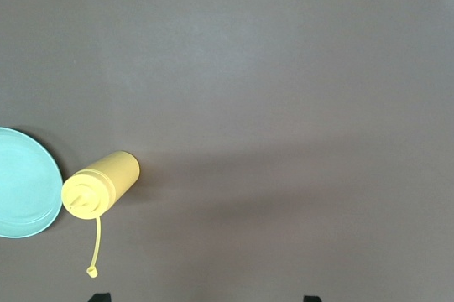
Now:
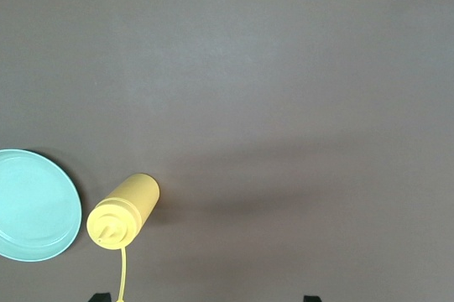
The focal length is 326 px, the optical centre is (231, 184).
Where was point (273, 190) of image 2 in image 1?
[252, 167]
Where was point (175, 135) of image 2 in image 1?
[154, 113]
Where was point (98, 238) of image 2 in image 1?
[69, 205]
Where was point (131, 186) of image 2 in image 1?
[108, 161]
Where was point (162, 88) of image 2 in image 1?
[140, 66]
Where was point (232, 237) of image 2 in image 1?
[211, 215]
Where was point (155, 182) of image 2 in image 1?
[135, 159]
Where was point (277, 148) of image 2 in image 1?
[254, 126]
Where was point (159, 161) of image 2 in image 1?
[139, 139]
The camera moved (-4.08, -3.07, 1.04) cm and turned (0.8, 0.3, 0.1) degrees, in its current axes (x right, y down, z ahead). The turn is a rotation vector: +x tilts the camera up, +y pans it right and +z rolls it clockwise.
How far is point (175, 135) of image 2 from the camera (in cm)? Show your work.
In image 1: (154, 113)
Lens distortion: small
With the camera's turn undone = (154, 113) rotated by (-0.8, -0.3, -0.1) degrees = (152, 118)
Parallax in x = 152 - 175 = -23 px
Pixels from centre = 152 - 231 = -79 px
Depth = (focal length × move right - pixels from centre × move ahead) / parallax = (326 × (-4.08) - (-79) × 1.04) / (-23) = (-1330.08 - (-82.16)) / (-23) = -1247.92 / (-23) = 54.3 cm
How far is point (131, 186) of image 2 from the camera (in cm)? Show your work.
In image 1: (108, 161)
Lens distortion: small
With the camera's turn undone = (108, 161) rotated by (-0.8, -0.3, -0.1) degrees = (106, 166)
Parallax in x = 106 - 131 = -25 px
Pixels from centre = 106 - 231 = -125 px
Depth = (focal length × move right - pixels from centre × move ahead) / parallax = (326 × (-4.08) - (-125) × 1.04) / (-25) = (-1330.08 - (-130)) / (-25) = -1200.08 / (-25) = 48.0 cm
